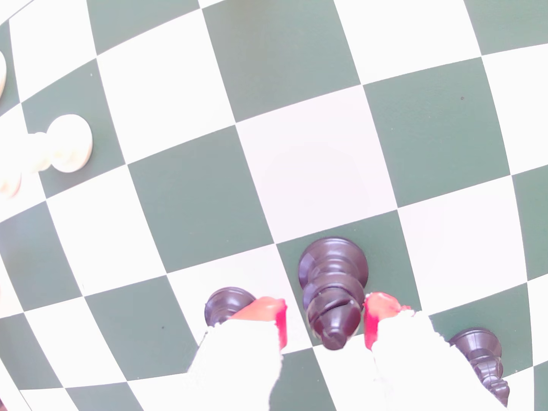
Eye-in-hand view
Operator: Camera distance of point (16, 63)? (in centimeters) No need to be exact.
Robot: 14 cm
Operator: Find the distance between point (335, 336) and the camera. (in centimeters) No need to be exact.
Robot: 10 cm
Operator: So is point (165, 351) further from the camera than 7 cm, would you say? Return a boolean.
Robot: True
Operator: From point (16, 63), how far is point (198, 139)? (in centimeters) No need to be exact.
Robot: 8 cm
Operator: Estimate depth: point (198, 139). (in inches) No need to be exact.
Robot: 5 in
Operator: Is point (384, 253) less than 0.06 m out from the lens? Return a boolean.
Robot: False
